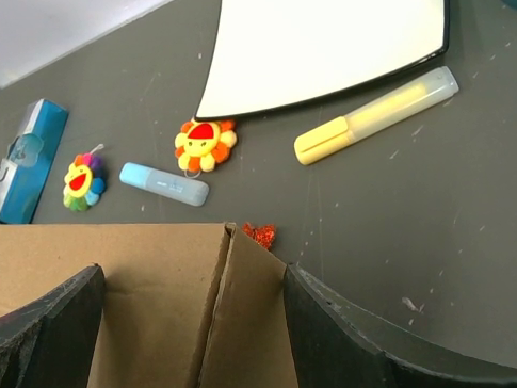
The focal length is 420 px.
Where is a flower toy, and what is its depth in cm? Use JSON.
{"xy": [204, 145], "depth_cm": 38.8}
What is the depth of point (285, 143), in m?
0.357
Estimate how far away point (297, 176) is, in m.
0.338
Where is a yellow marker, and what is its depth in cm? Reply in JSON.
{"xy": [434, 86], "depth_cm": 28.3}
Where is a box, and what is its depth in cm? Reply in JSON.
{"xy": [27, 164], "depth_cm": 57.1}
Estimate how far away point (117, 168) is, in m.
0.491
